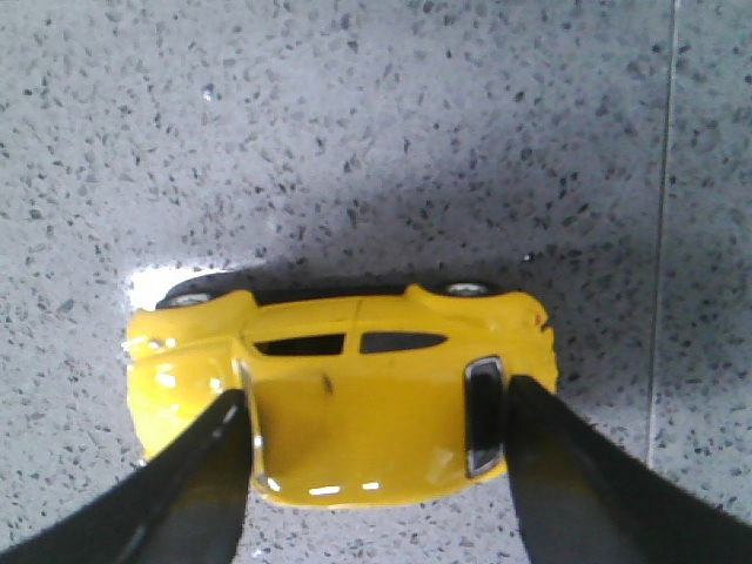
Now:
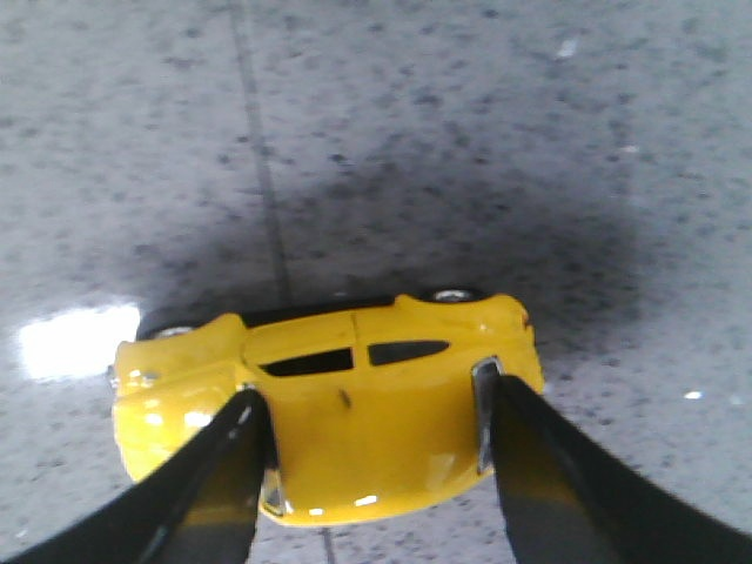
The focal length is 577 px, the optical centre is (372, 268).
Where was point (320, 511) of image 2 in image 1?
moved
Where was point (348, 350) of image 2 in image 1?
moved
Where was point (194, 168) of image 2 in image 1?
[604, 72]
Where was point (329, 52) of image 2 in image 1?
out of view
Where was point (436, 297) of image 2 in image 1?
moved
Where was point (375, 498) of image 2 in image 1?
moved
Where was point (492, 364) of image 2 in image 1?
moved
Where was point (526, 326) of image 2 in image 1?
moved
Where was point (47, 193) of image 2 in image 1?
[456, 82]
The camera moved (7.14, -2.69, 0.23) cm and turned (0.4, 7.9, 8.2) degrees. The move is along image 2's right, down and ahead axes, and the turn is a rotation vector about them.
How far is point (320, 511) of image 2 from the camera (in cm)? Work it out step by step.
In image 1: it moved, so can't triangulate
Depth by eye ≈ 10.9 cm
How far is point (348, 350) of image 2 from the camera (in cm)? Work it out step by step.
In image 1: it moved, so can't triangulate
Depth by eye ≈ 11.5 cm
